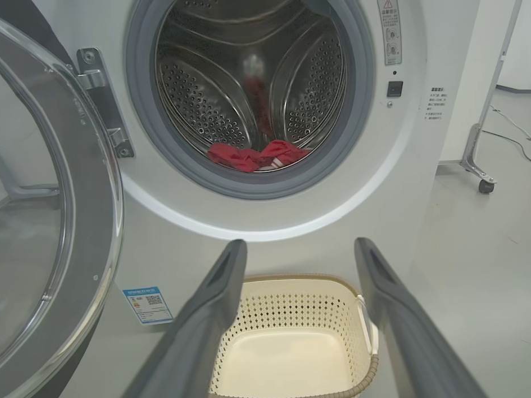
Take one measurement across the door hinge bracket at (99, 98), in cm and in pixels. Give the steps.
Physical size ≈ 13.1 cm
Opposite edges: (83, 48), (120, 158)
Apparent size = √((120 - 83)² + (158 - 48)²) = 116 px
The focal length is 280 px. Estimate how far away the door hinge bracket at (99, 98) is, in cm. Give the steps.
Distance = focal length · physical size / apparent size = 280 · 13.1 / 116 = 31.6 cm
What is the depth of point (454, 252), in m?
0.736
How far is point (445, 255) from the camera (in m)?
0.728
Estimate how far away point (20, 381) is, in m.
0.158
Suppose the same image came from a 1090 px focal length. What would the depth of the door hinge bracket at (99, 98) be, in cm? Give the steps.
Distance = focal length · physical size / apparent size = 1090 · 13.1 / 116 = 123.1 cm
